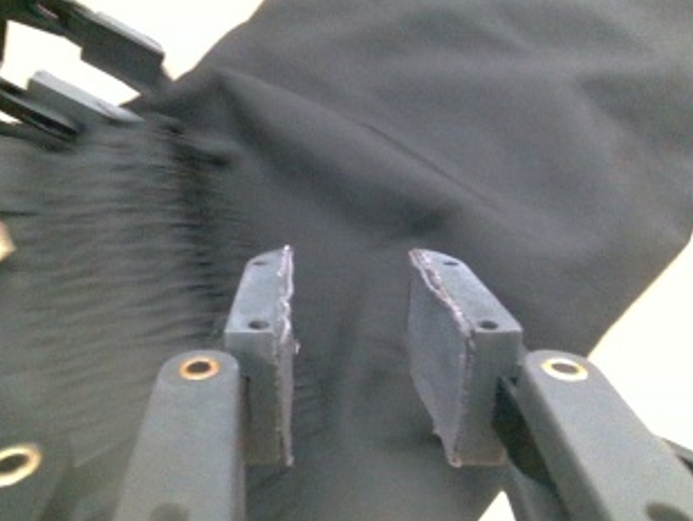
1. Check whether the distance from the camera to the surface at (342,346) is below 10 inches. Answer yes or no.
Yes
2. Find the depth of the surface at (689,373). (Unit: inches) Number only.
6.4
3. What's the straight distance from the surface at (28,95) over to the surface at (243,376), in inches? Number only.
6.0
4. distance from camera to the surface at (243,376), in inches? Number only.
2.8
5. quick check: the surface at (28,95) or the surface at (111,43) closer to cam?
surface at (28,95)
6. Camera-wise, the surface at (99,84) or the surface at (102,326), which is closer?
surface at (102,326)
